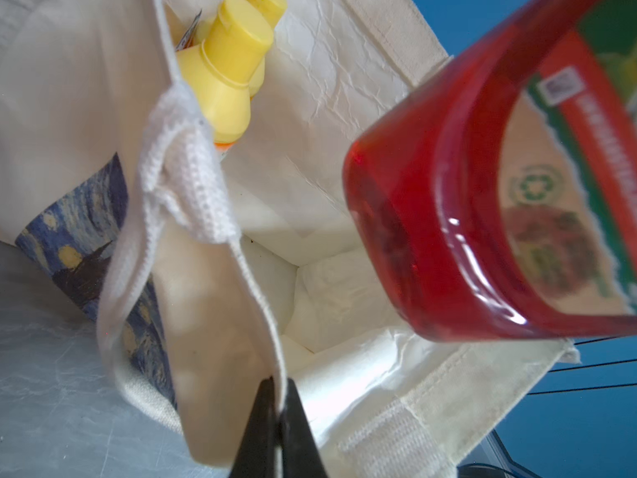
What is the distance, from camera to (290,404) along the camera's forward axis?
81mm

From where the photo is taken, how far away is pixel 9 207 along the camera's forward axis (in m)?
0.147

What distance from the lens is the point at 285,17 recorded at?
0.201 meters

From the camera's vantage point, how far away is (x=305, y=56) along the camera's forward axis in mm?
218

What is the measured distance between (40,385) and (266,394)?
223 mm

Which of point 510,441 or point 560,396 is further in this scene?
point 510,441

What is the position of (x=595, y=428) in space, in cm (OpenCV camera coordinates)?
(46.6, 30.3, 55.3)

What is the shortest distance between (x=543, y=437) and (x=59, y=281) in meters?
0.809

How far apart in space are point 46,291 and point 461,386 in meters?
0.301

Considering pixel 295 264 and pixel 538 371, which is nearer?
pixel 538 371

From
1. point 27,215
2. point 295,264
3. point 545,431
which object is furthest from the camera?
point 545,431

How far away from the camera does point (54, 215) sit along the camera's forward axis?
0.452 ft

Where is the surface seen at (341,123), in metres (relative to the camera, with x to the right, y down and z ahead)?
(0.018, -0.095, 0.248)

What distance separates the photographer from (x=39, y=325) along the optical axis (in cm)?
19.3

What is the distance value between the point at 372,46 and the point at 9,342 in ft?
1.127

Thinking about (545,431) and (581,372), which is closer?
(581,372)

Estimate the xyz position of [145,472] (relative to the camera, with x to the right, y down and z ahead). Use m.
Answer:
(-0.140, 0.177, 0.209)

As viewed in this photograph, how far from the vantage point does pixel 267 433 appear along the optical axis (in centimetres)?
6.8

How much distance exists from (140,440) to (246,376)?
7.78 inches

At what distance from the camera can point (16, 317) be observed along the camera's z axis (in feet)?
0.606

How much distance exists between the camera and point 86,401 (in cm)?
19.7

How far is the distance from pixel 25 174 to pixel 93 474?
203mm

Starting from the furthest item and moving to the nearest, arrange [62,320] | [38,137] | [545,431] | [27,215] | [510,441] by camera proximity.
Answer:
[510,441], [545,431], [62,320], [27,215], [38,137]
